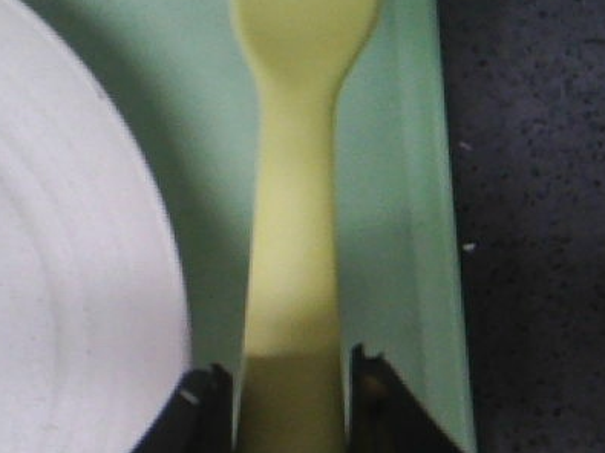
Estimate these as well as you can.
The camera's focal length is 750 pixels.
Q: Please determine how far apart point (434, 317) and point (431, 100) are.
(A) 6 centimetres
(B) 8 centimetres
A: (A)
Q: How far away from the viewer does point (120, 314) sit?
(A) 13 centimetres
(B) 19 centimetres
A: (B)
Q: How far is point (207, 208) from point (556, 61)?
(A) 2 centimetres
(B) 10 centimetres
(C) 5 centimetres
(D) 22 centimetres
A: (B)
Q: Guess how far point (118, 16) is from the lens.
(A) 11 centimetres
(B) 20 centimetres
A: (B)
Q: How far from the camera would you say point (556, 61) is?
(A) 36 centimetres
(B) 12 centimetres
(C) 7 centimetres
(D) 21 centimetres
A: (D)
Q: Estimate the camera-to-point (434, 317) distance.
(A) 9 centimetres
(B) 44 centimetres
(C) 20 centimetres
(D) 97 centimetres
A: (C)
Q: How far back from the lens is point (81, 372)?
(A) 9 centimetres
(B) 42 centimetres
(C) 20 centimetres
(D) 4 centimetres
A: (C)
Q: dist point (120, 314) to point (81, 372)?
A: 2 centimetres
